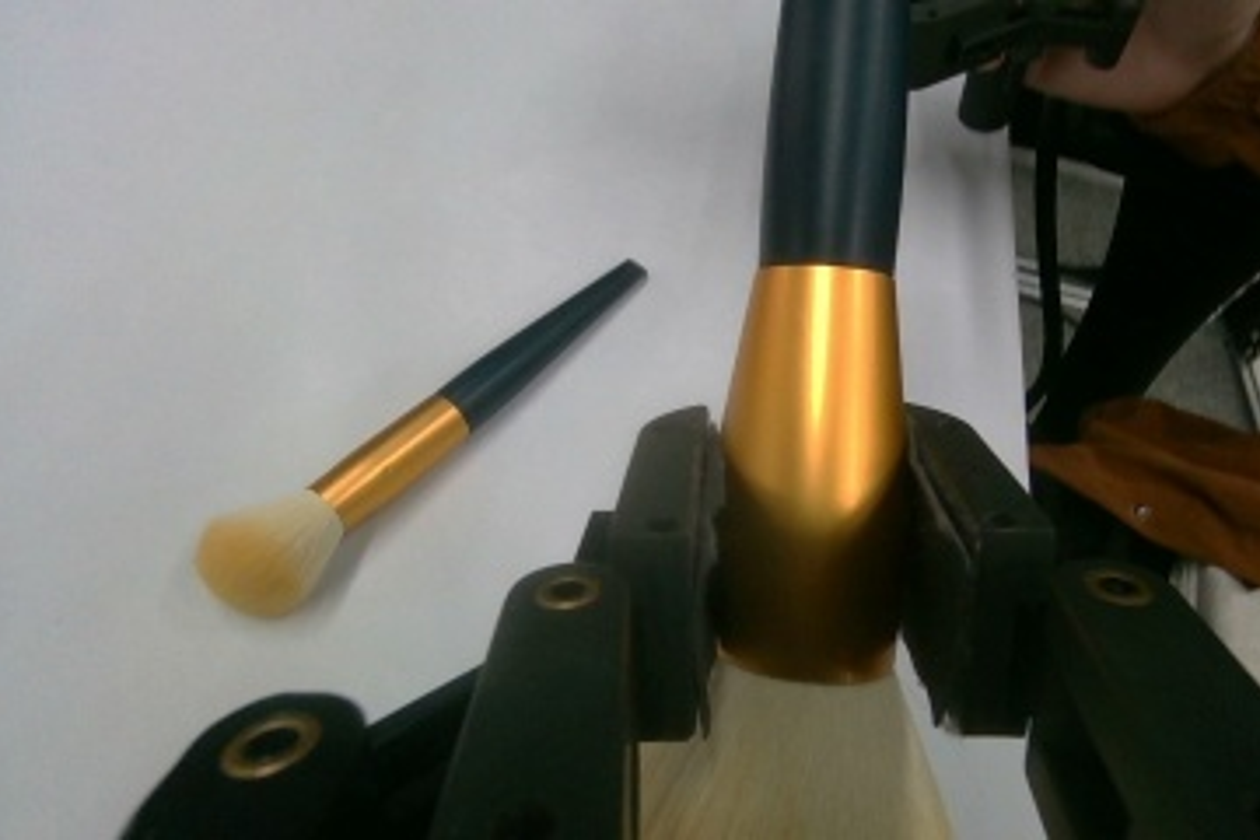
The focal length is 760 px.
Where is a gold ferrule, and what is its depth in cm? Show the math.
Pixel: (376, 474)
Opposite edges: (333, 507), (453, 411)
Apparent size = sqrt((453 - 333)^2 + (507 - 411)^2) = 154 px
True size ≈ 4.3 cm
Distance = focal length * true size / apparent size = 760 * 4.3 / 154 = 21.2 cm
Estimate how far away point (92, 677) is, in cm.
18.9
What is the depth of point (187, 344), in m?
0.24
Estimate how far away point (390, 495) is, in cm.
21.9
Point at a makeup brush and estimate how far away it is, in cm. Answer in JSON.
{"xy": [267, 551], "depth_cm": 19.1}
